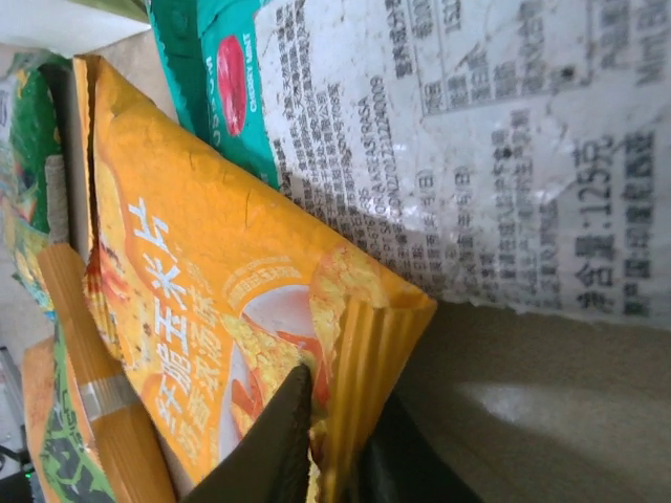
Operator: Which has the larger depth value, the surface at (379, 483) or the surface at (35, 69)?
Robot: The surface at (35, 69).
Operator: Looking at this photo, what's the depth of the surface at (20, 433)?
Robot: 0.552 m.
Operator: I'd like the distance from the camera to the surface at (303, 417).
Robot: 0.074 m.
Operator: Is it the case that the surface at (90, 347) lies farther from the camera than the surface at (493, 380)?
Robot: Yes.
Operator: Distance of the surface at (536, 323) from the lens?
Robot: 0.069 m.
